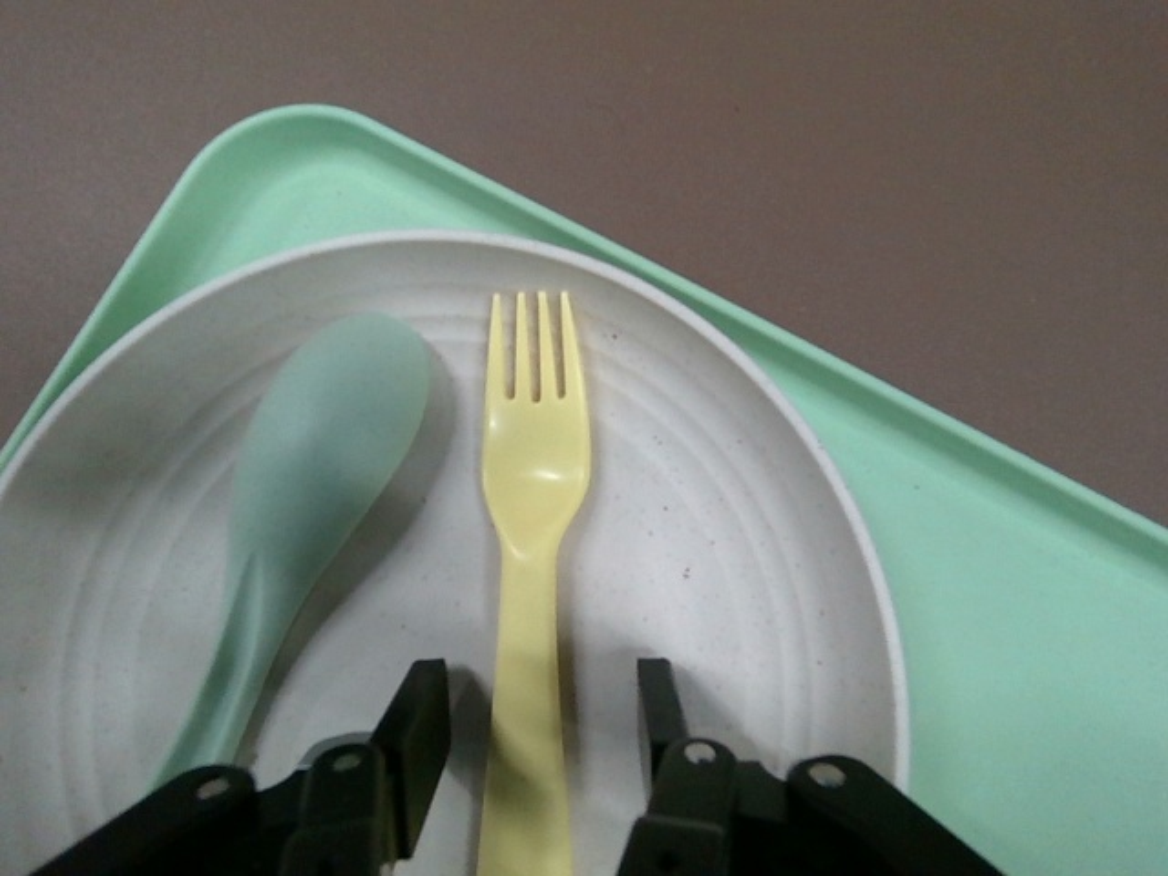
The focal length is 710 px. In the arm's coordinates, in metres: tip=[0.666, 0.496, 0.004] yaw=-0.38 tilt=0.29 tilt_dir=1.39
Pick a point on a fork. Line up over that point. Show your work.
Fork: pixel (537, 442)
Where the gripper would land: (542, 697)
Gap right in the picture ≈ 0.002 m
Gap up in the picture ≈ 0.057 m
Picture right, in the arm's axes = (cos(yaw), sin(yaw)) = (cos(-0.38), sin(-0.38)) = (0.929, -0.371)
Picture up, in the arm's axes = (-sin(yaw), cos(yaw)) = (0.371, 0.929)
Move = gap right × picture right + gap up × picture up = 0.002 × (0.929, -0.371) + 0.057 × (0.371, 0.929) = (0.023, 0.052) m
Goal = tip + move = (0.666, 0.496) + (0.023, 0.052) = (0.689, 0.548) m
Length of the move = √(0.023² + 0.052²) = 0.057 m
Lined up to begin with (within 0.02 m)? 0.057 ≥ 0.02, so no
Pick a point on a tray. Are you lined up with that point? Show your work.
Tray: pixel (1028, 584)
Where the gripper would land: (542, 697)
Gap right in the picture ≈ 0.114 m
Gap up in the picture ≈ 0.024 m
Picture right, in the arm's axes = (cos(yaw), sin(yaw)) = (cos(-0.38), sin(-0.38)) = (0.929, -0.371)
Picture up, in the arm's axes = (-sin(yaw), cos(yaw)) = (0.371, 0.929)
Move = gap right × picture right + gap up × picture up = 0.114 × (0.929, -0.371) + 0.024 × (0.371, 0.929) = (0.115, -0.020) m
Goal = tip + move = (0.666, 0.496) + (0.115, -0.020) = (0.781, 0.476) m
Length of the move = √(0.115² + (-0.020)²) = 0.117 m
Lined up (within 0.02 m)? 0.117 ≥ 0.02, so no
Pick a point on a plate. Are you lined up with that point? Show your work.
Plate: pixel (719, 555)
Where the gripper would land: (542, 697)
Gap right in the picture ≈ 0.041 m
Gap up in the picture ≈ 0.032 m
Picture right, in the arm's axes = (cos(yaw), sin(yaw)) = (cos(-0.38), sin(-0.38)) = (0.929, -0.371)
Picture up, in the arm's axes = (-sin(yaw), cos(yaw)) = (0.371, 0.929)
Move = gap right × picture right + gap up × picture up = 0.041 × (0.929, -0.371) + 0.032 × (0.371, 0.929) = (0.050, 0.015) m
Goal = tip + move = (0.666, 0.496) + (0.050, 0.015) = (0.716, 0.511) m
Length of the move = √(0.050² + 0.015²) = 0.052 m
Lined up (within 0.02 m)? 0.052 ≥ 0.02, so no
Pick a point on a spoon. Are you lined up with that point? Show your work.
Spoon: pixel (334, 427)
Where the gripper would land: (542, 697)
Gap right in the picture ≈ -0.036 m
Gap up in the picture ≈ 0.059 m
Picture right, in the arm's axes = (cos(yaw), sin(yaw)) = (cos(-0.38), sin(-0.38)) = (0.929, -0.371)
Picture up, in the arm's axes = (-sin(yaw), cos(yaw)) = (0.371, 0.929)
Move = gap right × picture right + gap up × picture up = -0.036 × (0.929, -0.371) + 0.059 × (0.371, 0.929) = (-0.012, 0.068) m
Goal = tip + move = (0.666, 0.496) + (-0.012, 0.068) = (0.654, 0.564) m
Length of the move = √((-0.012)² + 0.068²) = 0.069 m
Lined up (within 0.02 m)? 0.069 ≥ 0.02, so no
